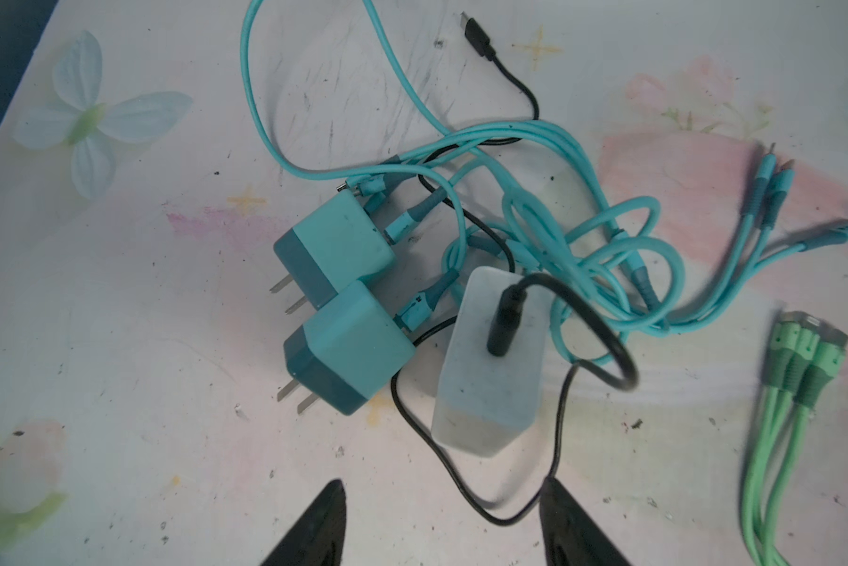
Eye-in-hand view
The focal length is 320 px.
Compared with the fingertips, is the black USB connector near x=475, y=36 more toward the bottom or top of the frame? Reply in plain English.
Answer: The black USB connector near x=475, y=36 is closer to the top edge than the fingertips.
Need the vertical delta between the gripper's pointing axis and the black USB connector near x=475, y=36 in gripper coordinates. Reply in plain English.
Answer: Roughly 14.0cm up.
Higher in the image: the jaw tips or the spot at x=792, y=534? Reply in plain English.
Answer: In the image, the jaw tips appear higher than the spot at x=792, y=534.
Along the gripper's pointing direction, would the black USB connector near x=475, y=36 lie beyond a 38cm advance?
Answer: Nope
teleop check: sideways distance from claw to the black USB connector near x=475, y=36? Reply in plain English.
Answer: About 2.5cm right, I think.
